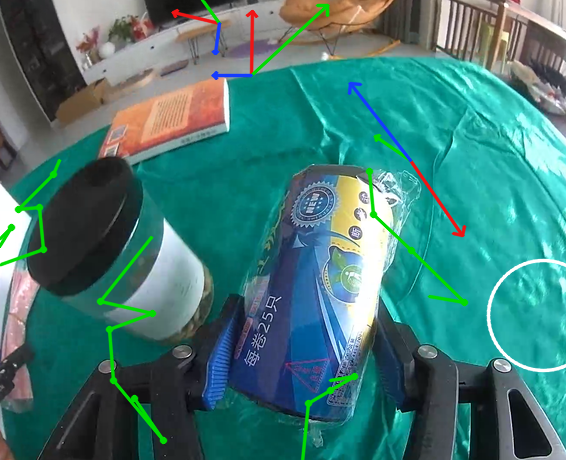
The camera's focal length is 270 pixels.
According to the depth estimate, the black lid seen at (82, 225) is 9.3 centimetres from the camera.
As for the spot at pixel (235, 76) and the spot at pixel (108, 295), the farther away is the spot at pixel (235, 76).
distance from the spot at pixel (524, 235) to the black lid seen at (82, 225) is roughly 32.6 centimetres
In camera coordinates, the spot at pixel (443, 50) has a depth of 154.3 centimetres.
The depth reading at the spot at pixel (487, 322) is 14.7 centimetres.
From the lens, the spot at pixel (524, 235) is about 17.5 centimetres away.
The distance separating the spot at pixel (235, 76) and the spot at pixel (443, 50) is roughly 171.9 centimetres.
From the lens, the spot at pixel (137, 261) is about 10.9 centimetres away.
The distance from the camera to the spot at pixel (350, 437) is 12.6 centimetres.
